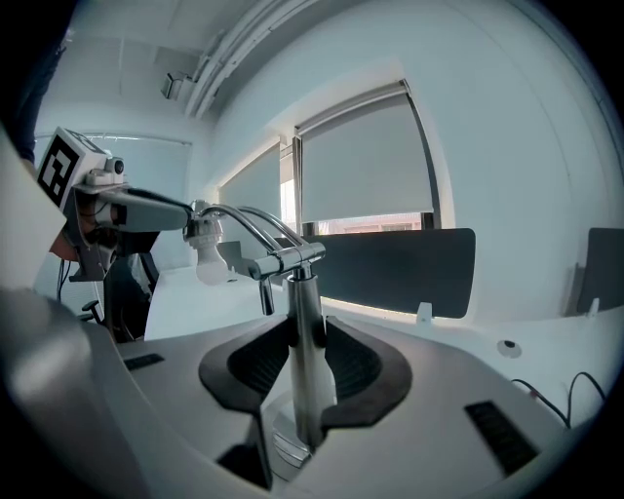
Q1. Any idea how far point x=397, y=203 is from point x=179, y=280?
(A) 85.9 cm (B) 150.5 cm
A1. (B) 150.5 cm

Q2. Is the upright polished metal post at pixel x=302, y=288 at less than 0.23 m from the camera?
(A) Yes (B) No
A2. (A) Yes

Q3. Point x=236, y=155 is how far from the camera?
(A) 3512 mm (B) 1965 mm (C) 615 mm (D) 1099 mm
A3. (D) 1099 mm

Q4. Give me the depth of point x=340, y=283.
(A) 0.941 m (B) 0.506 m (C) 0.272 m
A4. (B) 0.506 m

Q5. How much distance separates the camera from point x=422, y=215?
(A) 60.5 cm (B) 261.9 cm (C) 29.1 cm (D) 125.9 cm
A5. (A) 60.5 cm

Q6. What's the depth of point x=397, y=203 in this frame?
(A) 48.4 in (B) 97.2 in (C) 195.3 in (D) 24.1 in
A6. (D) 24.1 in

